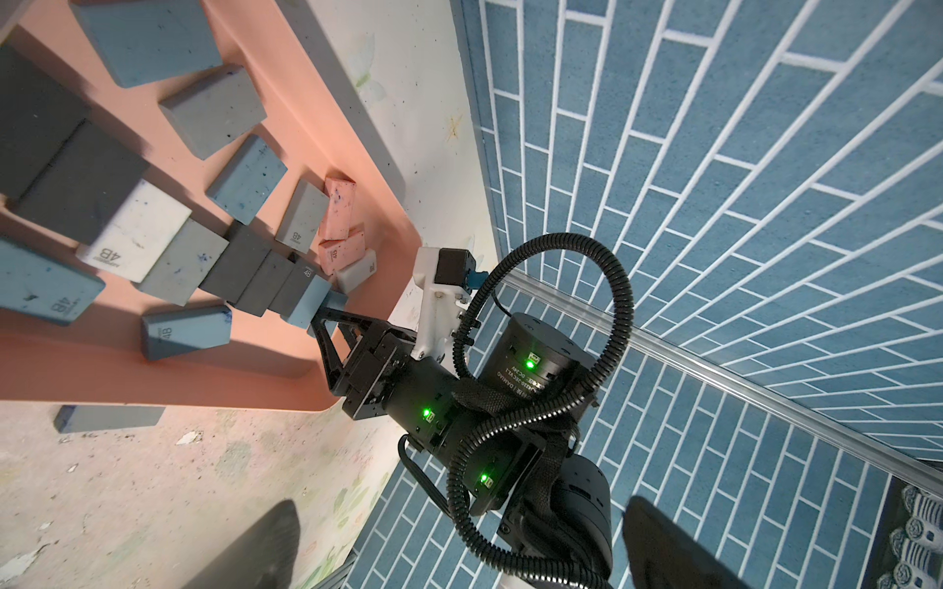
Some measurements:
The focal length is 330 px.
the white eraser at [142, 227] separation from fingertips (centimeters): 19.3
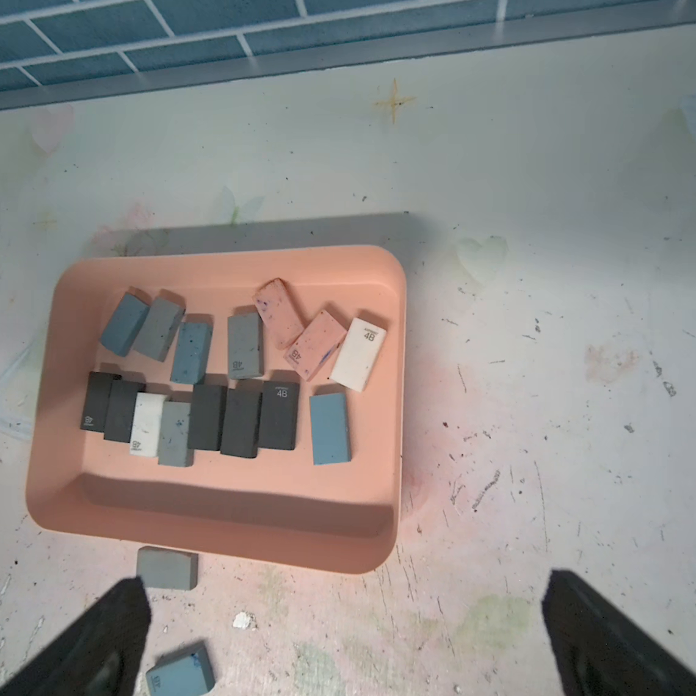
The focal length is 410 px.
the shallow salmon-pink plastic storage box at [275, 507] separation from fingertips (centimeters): 21.1
